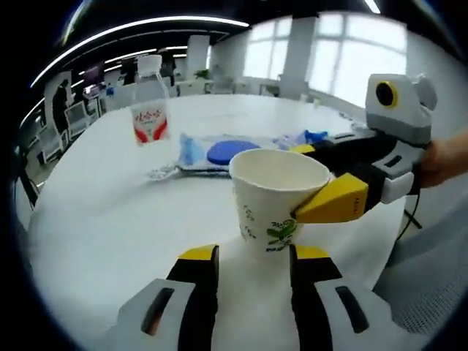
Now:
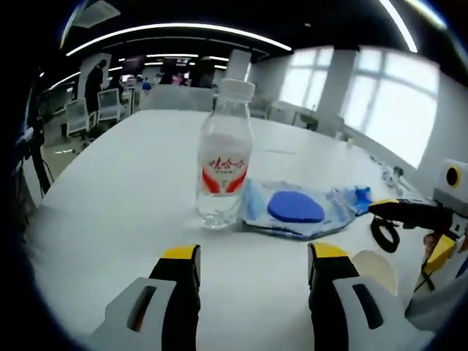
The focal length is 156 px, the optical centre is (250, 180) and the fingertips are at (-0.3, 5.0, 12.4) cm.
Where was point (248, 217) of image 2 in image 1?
[185, 164]
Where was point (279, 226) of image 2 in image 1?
[214, 167]
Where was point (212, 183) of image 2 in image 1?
[141, 135]
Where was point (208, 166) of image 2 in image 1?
[135, 121]
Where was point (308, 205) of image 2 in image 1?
[249, 148]
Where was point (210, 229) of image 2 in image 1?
[155, 180]
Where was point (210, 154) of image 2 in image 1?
[135, 112]
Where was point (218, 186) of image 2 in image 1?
[146, 135]
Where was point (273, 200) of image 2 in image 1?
[212, 149]
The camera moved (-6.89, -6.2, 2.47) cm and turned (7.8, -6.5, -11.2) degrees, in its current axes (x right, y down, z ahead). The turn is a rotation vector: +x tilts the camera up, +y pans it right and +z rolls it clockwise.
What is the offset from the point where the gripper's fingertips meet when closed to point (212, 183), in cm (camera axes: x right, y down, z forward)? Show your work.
In image 1: (141, 135)
Lens distortion: too large to triangulate
Depth ~ 15.3 cm
Right of the camera = (x - centre x) * depth / focal length = (212 - 250) * 15.3 / 156 = -3.7 cm
Down from the camera = (y - centre y) * depth / focal length = (183 - 180) * 15.3 / 156 = 0.3 cm
From the fingertips = (right, down, depth) - fingertips = (-3.7, 0.3, 15.3) - (-0.3, 5.0, 12.4) = (-3.4, -4.7, 2.9) cm
Between the fingers? no
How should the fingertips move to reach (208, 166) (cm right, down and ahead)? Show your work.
In image 1: (135, 121)
Lens distortion: too large to triangulate
Depth ~ 14.3 cm
Right of the camera = (x - centre x) * depth / focal length = (208 - 250) * 14.3 / 156 = -3.9 cm
Down from the camera = (y - centre y) * depth / focal length = (166 - 180) * 14.3 / 156 = -1.3 cm
From the fingertips = (right, down, depth) - fingertips = (-3.9, -1.3, 14.3) - (-0.3, 5.0, 12.4) = (-3.6, -6.3, 1.9) cm
Between the fingers? no
